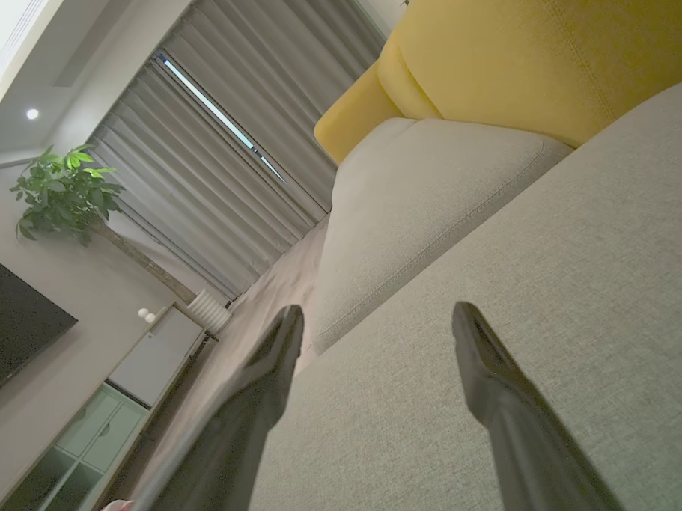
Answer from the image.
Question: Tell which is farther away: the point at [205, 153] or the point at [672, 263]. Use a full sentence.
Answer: Of the pair the point at [205, 153] and the point at [672, 263], the one farther out is the point at [205, 153].

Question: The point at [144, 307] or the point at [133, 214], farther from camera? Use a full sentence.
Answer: Of the point at [144, 307] and the point at [133, 214], the more remote from the camera is the point at [133, 214].

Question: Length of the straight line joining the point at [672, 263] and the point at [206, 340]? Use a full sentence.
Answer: A straight line from the point at [672, 263] to the point at [206, 340] would be 3.58 m long.

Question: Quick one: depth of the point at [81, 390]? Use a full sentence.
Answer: Looking through the camera, the point at [81, 390] is about 2.39 m away.

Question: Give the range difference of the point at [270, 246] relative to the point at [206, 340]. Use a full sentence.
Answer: Measured from the camera, the point at [270, 246] sits behind the point at [206, 340] by 0.52 m.

